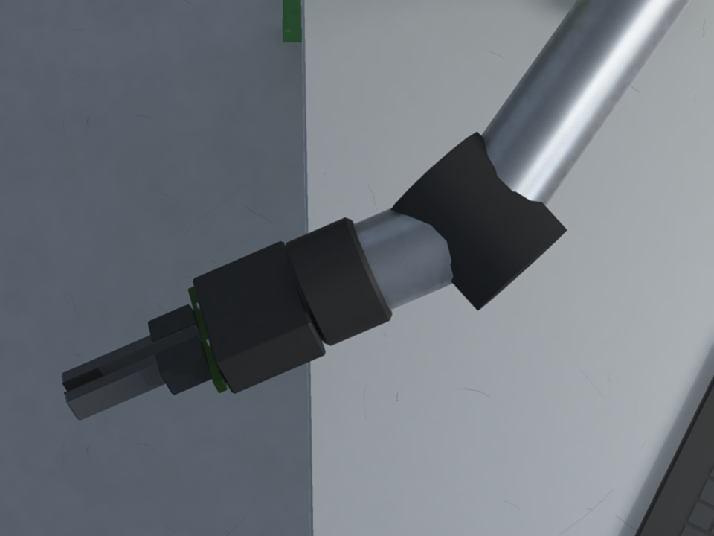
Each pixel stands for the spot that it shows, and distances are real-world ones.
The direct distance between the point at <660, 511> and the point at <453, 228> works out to 0.41 metres.
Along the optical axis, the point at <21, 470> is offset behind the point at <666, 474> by 0.74 metres.
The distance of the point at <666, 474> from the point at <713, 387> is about 0.08 metres.
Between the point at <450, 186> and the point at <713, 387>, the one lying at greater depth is the point at <713, 387>.
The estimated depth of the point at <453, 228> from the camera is 1.17 metres.
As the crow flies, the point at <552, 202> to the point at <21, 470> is 0.93 metres.
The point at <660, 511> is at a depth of 1.48 metres.
